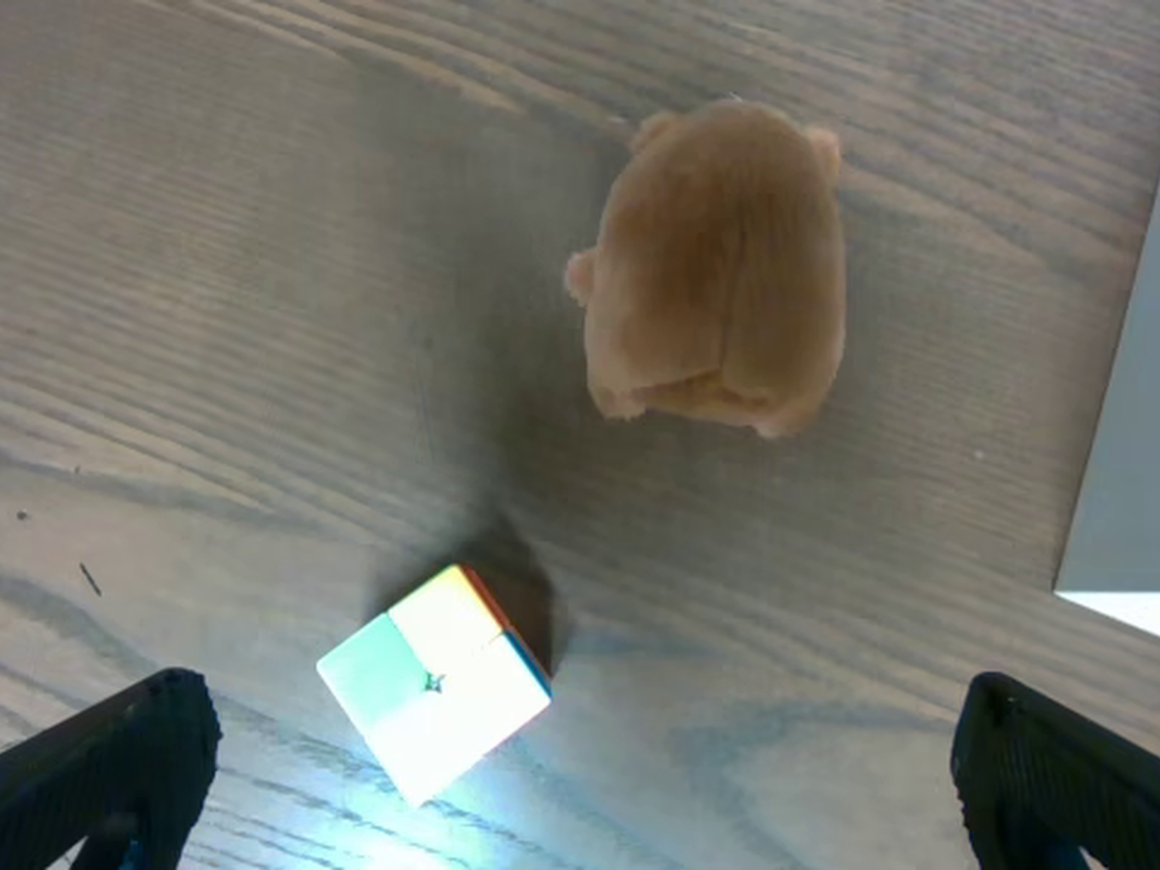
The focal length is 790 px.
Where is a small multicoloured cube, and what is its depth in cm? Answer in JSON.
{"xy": [436, 677], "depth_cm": 22.4}
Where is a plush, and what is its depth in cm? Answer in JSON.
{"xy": [704, 281], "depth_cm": 22.7}
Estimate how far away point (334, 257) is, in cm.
30.3
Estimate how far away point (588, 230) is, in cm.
31.0
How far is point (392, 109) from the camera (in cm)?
31.7
